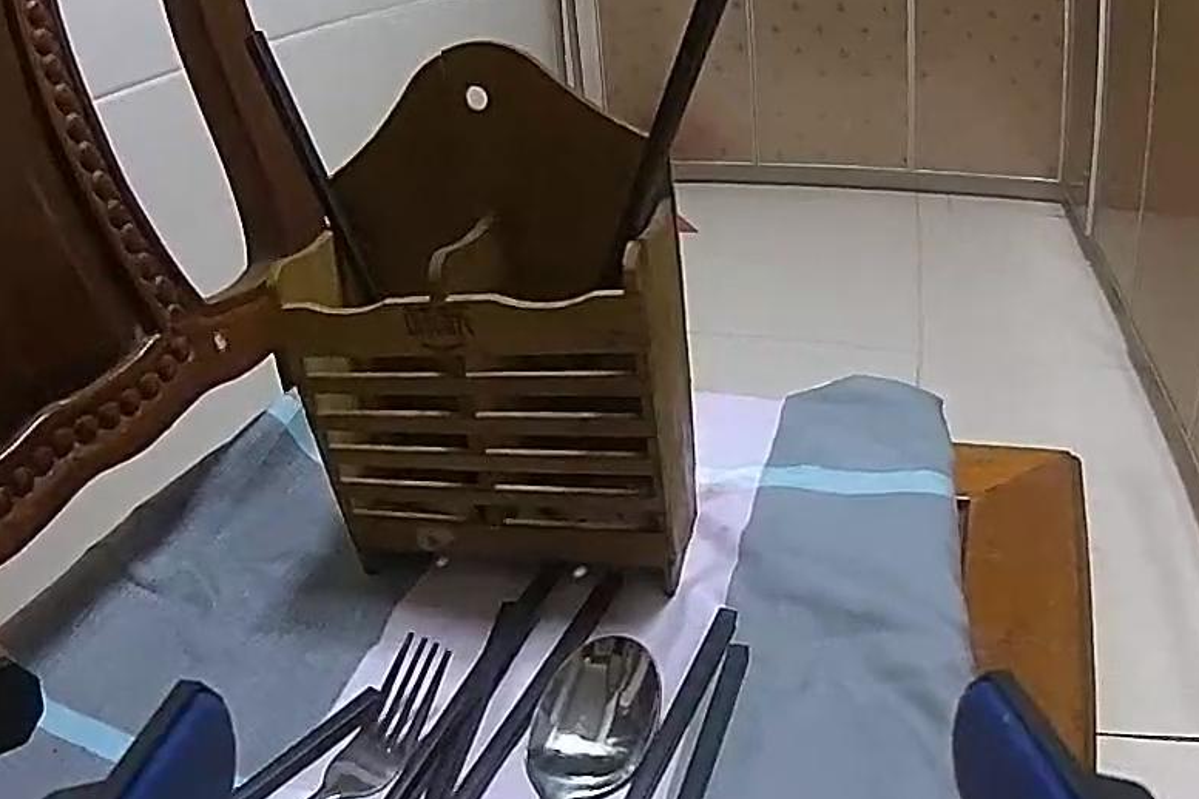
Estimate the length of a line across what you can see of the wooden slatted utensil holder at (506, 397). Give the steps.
Physical size: about 19.7 cm
Opposite edges: (465, 45), (494, 558)
Apparent size = sqrt((494 - 465)^2 + (558 - 45)^2) = 514 px
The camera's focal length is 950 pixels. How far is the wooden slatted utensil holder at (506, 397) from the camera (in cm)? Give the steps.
Distance = focal length * physical size / apparent size = 950 * 19.7 / 514 = 36.4 cm
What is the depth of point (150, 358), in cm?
39.2
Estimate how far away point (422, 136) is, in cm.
35.0
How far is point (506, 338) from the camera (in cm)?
31.4
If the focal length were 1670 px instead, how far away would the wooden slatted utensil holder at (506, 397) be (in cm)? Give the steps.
Distance = focal length * physical size / apparent size = 1670 * 19.7 / 514 = 64.0 cm
